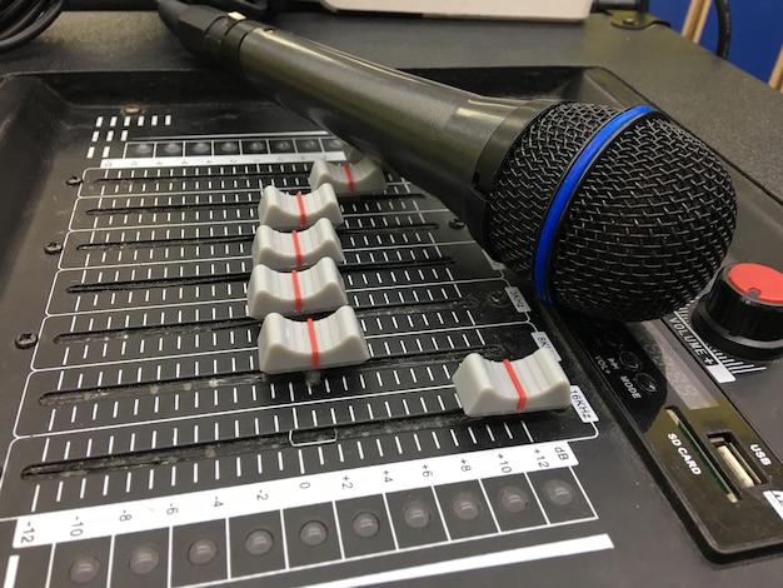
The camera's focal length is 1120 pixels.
Between the white fader knob located at column 512, row 384 and the microphone handle located at column 377, row 108, the one that lies farther from the camera is the microphone handle.
In this image, the depth of the microphone head located at column 612, row 213 is roughly 24 centimetres.
The depth of the blue ring on microphone located at column 568, row 194 is 25 centimetres.
The sd card slot located at column 706, row 457 sits 24 centimetres from the camera.
